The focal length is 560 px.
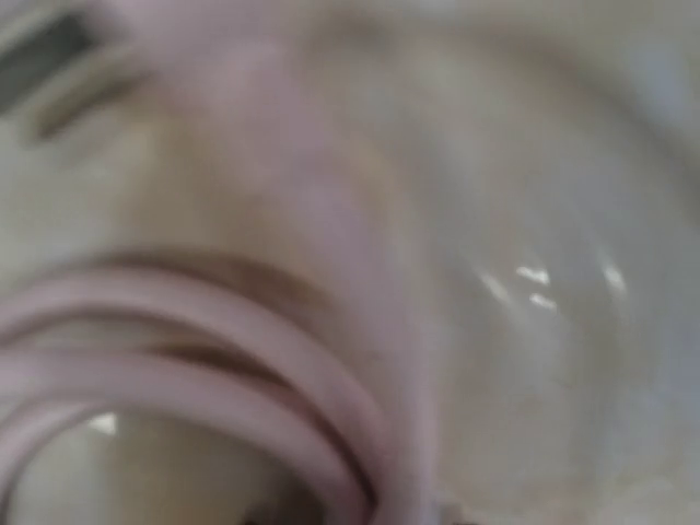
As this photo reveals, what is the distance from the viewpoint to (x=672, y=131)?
0.090 m

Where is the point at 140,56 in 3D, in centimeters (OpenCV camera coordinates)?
(-2.9, -2.9, 7.3)

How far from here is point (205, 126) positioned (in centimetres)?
7.7

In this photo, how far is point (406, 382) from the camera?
0.089 m

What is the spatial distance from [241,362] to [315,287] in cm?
1.6

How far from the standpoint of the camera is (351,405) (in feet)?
0.285

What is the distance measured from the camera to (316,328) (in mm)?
84

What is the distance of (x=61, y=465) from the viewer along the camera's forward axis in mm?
84

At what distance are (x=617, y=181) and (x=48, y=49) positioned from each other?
0.302 ft

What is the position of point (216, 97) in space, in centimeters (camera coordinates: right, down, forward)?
(-1.8, -2.3, 7.6)

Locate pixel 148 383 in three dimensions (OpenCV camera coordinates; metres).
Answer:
(-0.030, 0.018, 0.082)

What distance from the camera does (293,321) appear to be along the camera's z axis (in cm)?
8.3

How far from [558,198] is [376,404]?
0.147ft

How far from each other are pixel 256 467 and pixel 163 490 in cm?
1.7

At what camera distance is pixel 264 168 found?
0.260 feet

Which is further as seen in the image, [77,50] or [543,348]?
[543,348]

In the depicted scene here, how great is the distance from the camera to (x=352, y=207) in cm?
8.3

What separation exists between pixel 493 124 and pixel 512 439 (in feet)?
0.181

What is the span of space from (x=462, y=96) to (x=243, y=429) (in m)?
0.062
